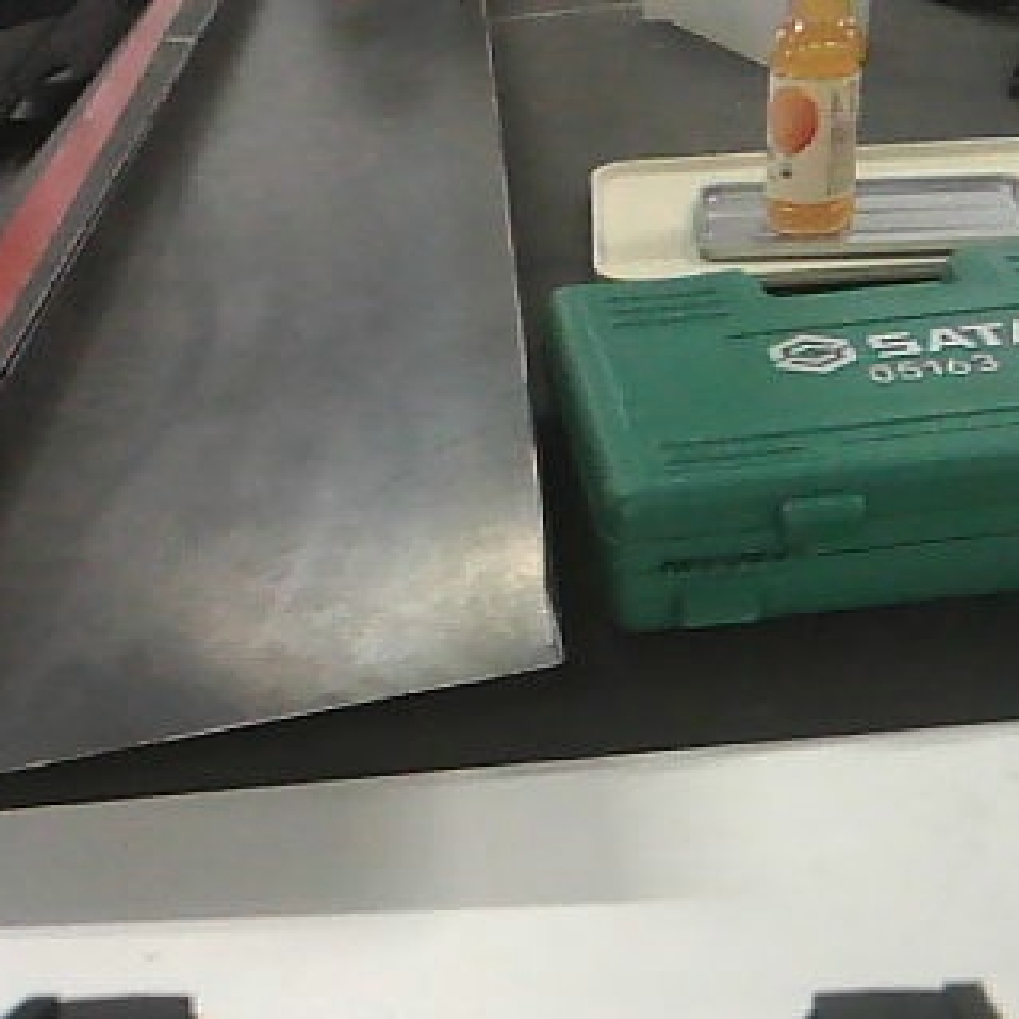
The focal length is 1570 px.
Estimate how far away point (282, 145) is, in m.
1.34
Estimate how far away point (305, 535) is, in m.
0.75
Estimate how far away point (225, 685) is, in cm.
64.5
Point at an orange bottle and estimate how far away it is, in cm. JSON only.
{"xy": [816, 55], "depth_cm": 103.8}
